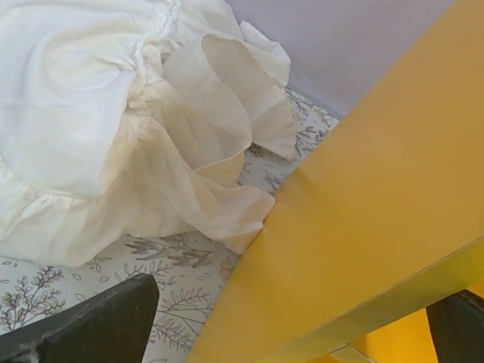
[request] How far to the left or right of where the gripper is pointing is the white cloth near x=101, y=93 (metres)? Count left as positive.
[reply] 0.116
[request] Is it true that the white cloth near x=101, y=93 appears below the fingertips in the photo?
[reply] no
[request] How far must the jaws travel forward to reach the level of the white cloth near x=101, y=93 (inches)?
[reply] 6.2
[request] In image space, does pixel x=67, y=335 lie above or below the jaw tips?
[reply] below
